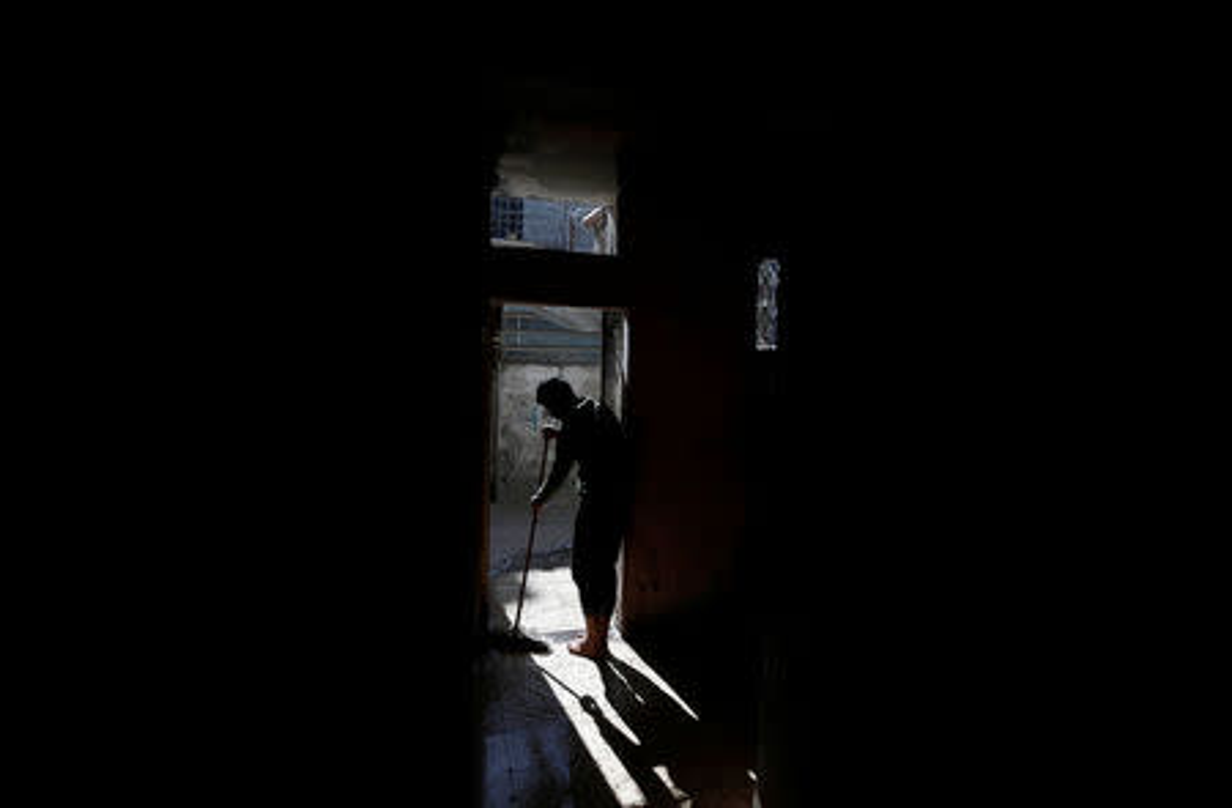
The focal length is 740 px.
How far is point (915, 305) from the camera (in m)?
2.053
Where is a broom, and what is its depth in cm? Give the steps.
Location: (516, 634)
Edge pixels: (516, 653), (546, 431)
Size in pixels = sqrt((546 - 516)^2 + (653 - 431)^2) = 224 px
Real size ≈ 134.2 cm
Distance from the camera = focal length * real size / size in pixels = 740 * 134.2 / 224 = 443.3 cm
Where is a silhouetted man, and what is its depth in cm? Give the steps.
Location: (595, 502)
Edge pixels: (562, 379), (603, 655)
Size in pixels = sqrt((603 - 562)^2 + (655 - 379)^2) = 279 px
Real size ≈ 160.4 cm
Distance from the camera = focal length * real size / size in pixels = 740 * 160.4 / 279 = 425.4 cm
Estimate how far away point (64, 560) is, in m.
1.791
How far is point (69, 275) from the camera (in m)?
1.783
